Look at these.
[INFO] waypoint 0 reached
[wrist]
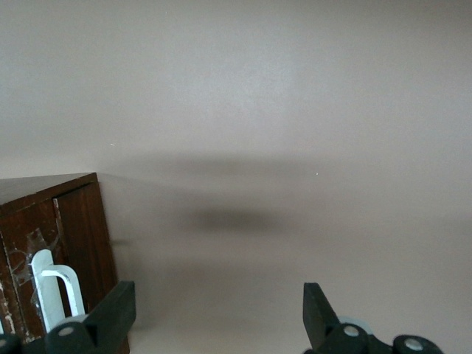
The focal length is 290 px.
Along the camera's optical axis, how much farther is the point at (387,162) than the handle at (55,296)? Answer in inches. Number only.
5
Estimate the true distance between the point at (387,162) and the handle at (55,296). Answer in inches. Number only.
20
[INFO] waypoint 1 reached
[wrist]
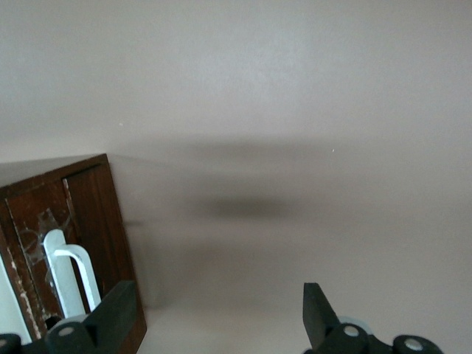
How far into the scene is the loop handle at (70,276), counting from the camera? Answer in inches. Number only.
14
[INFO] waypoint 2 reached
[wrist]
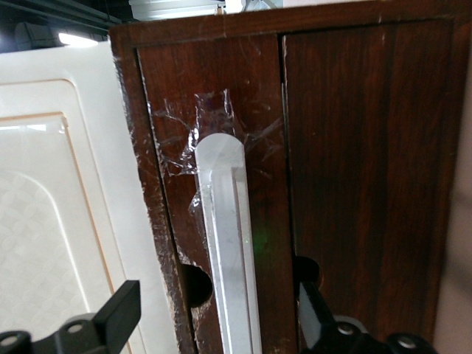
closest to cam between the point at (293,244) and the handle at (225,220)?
handle at (225,220)
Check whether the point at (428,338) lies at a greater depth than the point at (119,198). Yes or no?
yes
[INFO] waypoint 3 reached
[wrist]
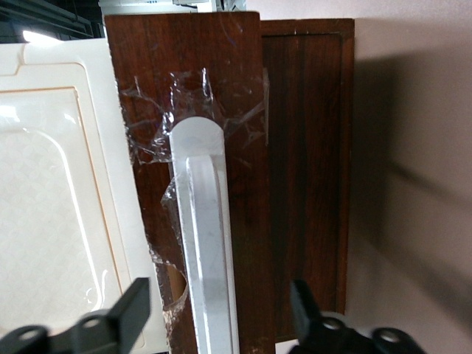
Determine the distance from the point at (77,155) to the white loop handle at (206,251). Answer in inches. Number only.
7
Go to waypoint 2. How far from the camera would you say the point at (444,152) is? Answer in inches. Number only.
7
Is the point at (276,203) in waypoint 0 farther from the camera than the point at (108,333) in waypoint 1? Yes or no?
yes
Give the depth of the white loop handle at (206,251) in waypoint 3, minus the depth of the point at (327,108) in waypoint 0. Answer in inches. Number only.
-12
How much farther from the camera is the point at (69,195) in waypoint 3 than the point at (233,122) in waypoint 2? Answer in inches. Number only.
4
